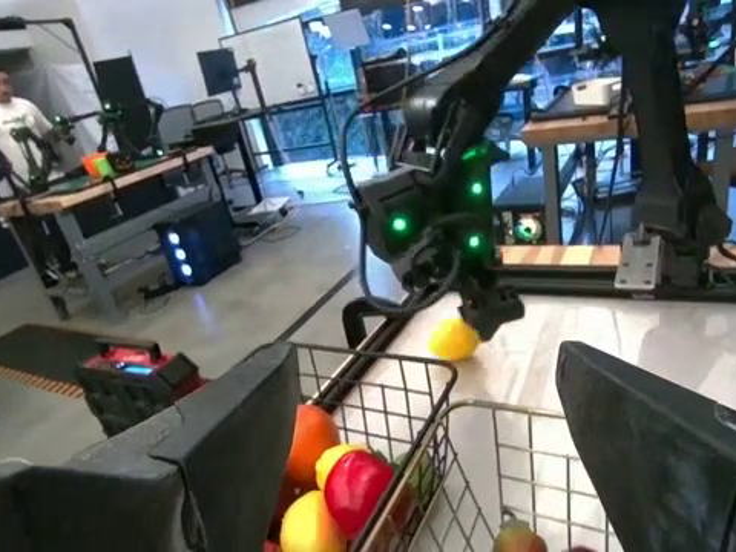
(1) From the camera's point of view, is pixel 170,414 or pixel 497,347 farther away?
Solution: I think pixel 497,347.
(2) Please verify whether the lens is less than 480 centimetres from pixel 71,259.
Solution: Yes
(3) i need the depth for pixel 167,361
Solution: 179.4 centimetres or so.
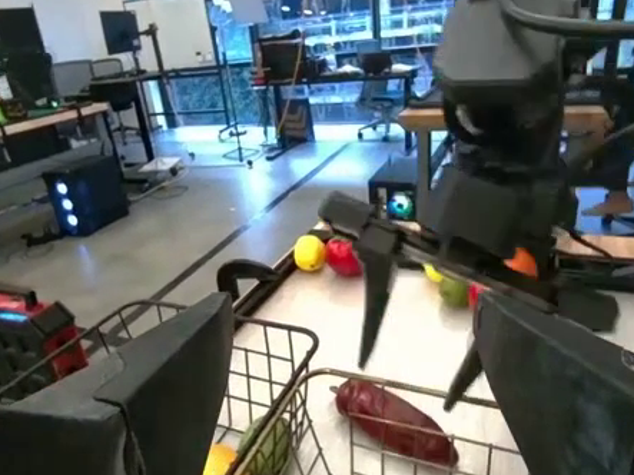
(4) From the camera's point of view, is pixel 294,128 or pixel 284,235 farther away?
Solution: I think pixel 294,128.
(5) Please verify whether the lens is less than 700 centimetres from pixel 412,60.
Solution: Yes
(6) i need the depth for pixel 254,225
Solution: 325.1 centimetres or so.
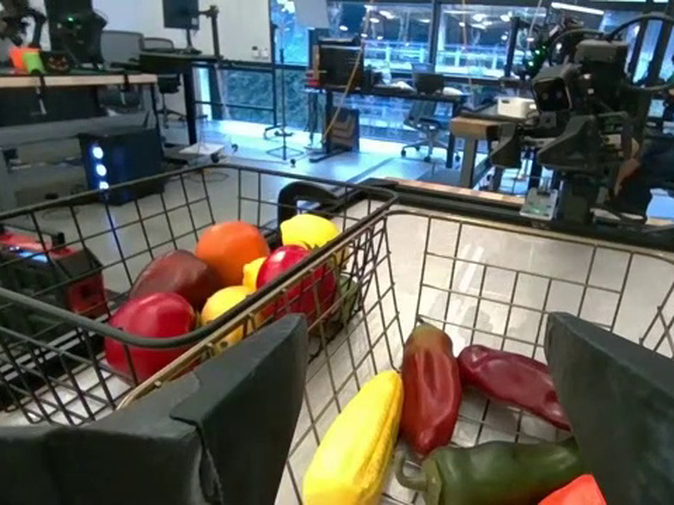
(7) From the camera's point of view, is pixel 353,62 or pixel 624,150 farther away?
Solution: I think pixel 353,62.
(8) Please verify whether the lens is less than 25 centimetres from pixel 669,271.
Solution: No
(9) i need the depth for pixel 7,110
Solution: 305.7 centimetres or so.
